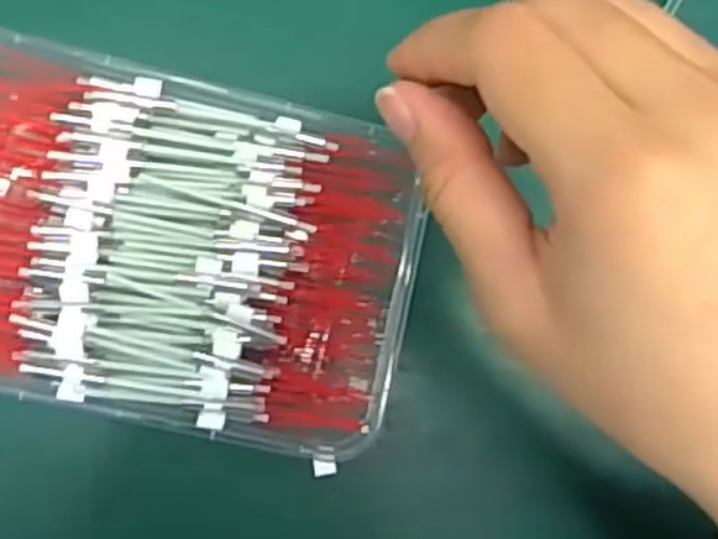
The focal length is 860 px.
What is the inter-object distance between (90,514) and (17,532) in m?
0.028

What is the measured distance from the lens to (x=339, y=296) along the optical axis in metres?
0.286

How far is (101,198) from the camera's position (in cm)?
27.1

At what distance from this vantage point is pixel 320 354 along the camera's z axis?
28.5 cm

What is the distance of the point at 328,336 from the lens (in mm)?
286

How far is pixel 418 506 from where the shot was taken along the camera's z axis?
0.368 m

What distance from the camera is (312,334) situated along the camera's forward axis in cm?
28.6

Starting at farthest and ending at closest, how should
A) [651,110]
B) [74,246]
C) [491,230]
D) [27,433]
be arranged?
[27,433] → [74,246] → [491,230] → [651,110]

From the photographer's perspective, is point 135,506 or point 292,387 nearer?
point 292,387

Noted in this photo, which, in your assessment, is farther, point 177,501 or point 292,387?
point 177,501

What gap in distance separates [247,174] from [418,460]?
0.508ft

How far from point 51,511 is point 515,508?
186mm

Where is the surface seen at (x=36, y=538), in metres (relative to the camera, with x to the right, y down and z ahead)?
(-0.126, 0.104, 0.335)

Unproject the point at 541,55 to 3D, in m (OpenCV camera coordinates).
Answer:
(0.036, -0.042, 0.168)

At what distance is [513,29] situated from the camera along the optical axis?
0.171 meters

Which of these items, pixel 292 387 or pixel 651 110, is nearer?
pixel 651 110

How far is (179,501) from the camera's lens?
361mm

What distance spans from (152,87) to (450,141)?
0.406ft

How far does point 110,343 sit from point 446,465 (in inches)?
6.38

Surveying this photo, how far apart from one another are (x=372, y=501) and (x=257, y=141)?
0.168 metres

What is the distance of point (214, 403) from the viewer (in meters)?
0.271

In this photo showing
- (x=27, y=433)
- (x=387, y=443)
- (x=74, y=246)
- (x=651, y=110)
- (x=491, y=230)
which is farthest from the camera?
(x=387, y=443)

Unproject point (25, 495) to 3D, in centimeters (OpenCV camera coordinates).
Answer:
(-13.0, 8.8, 33.3)
